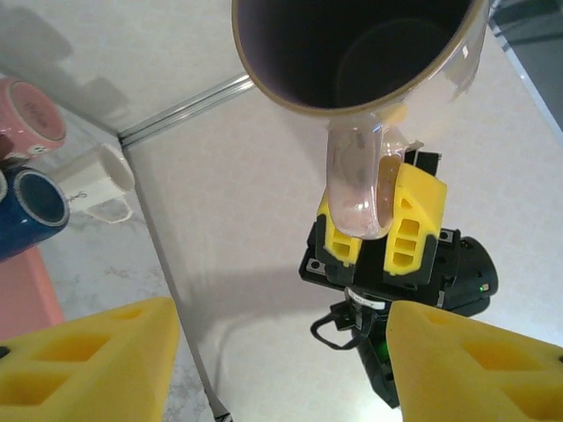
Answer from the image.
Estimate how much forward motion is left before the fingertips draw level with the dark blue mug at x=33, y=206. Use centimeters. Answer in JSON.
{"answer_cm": 24.7}

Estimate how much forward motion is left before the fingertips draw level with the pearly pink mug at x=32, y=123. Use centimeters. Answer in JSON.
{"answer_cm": 29.4}

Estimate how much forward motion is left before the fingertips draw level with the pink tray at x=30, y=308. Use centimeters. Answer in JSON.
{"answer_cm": 22.4}

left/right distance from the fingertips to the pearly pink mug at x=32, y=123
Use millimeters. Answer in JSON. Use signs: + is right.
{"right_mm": -276}

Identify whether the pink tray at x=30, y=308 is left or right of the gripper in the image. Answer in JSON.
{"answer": "left"}

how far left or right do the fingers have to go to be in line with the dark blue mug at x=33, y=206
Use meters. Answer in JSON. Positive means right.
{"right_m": -0.270}

